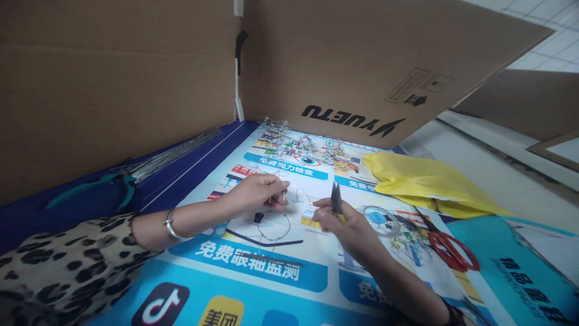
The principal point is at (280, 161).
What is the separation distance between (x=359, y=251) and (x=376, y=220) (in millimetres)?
183

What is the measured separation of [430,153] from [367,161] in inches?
15.92

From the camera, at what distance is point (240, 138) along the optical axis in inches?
18.60

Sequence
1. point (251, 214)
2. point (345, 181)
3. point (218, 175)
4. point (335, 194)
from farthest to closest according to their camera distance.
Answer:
1. point (345, 181)
2. point (218, 175)
3. point (251, 214)
4. point (335, 194)

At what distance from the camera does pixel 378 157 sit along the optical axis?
0.48 meters

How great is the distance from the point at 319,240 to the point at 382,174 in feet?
1.02

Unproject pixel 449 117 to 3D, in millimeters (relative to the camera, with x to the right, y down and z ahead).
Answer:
(718, -250, 608)

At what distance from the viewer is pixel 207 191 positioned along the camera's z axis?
29.4 cm

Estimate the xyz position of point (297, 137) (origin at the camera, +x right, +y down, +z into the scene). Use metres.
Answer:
(0.062, -0.120, 0.539)

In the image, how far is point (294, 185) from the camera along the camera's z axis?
1.167 ft

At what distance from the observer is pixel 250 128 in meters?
0.55

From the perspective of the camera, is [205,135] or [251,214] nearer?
[251,214]

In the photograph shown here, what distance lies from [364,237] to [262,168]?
27.1 cm

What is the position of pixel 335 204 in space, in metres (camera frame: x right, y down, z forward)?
(0.085, 0.089, 0.222)

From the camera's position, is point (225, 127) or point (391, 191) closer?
point (391, 191)

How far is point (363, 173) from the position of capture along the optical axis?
1.502ft

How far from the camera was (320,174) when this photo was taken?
1.331 feet

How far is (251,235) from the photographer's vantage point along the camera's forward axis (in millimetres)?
245

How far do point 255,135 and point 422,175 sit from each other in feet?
1.69

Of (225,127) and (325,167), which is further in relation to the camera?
(225,127)

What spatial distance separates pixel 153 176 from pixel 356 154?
2.006ft

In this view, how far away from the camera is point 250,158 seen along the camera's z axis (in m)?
0.40

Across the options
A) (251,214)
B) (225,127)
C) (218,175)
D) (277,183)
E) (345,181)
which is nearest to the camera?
(277,183)
